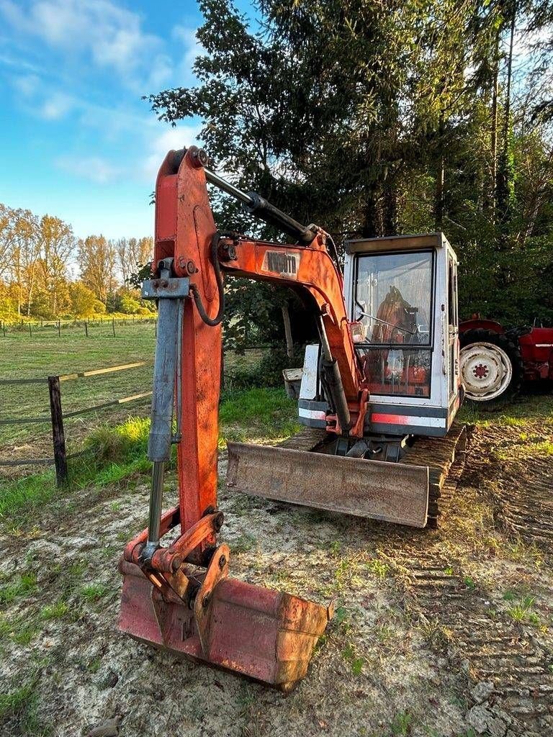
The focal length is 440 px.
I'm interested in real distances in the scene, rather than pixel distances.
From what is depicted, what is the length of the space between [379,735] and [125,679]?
134 centimetres

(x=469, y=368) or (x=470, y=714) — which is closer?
(x=470, y=714)

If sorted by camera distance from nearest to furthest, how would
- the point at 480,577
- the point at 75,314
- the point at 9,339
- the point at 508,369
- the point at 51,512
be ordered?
the point at 480,577, the point at 51,512, the point at 508,369, the point at 9,339, the point at 75,314

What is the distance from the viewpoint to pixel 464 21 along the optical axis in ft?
30.7

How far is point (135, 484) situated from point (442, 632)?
3.52 m

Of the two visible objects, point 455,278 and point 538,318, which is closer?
point 455,278

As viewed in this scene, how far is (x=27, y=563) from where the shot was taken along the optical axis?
3615mm

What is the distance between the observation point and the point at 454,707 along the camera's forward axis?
218 cm

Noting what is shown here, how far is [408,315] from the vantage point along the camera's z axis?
4.47m

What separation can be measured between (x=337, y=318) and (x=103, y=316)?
43.5 meters

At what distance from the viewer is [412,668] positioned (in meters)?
2.42

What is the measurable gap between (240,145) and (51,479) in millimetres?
7711

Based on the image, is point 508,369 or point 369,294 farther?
point 508,369

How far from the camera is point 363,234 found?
1113 cm

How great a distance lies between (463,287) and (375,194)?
2.90 metres

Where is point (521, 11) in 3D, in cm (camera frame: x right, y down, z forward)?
(642, -934, 1163)

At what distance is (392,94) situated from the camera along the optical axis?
8898 mm

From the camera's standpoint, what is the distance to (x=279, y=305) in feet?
31.9

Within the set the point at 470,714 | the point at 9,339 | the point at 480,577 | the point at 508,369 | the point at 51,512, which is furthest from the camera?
the point at 9,339

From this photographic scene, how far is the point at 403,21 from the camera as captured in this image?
861 centimetres

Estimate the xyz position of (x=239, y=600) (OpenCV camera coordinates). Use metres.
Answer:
(-0.19, 1.19, 2.28)

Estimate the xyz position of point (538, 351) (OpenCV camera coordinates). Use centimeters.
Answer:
(485, -31, 821)

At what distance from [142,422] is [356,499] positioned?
4228mm
